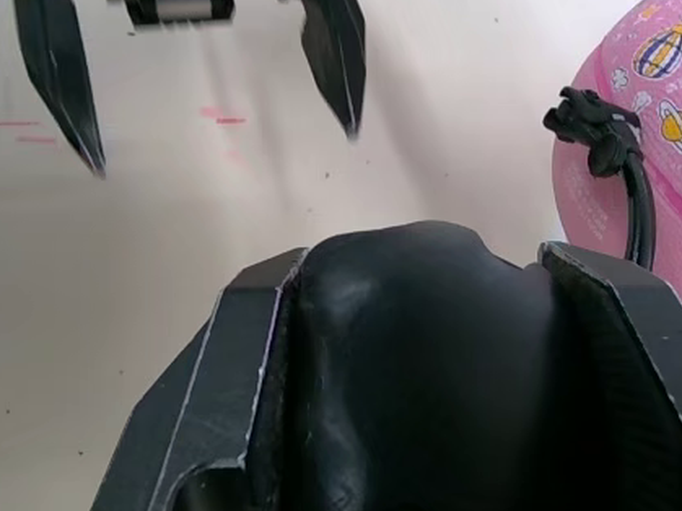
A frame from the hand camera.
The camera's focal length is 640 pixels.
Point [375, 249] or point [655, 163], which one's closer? point [375, 249]
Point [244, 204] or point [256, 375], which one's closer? point [256, 375]
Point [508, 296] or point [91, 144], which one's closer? point [508, 296]
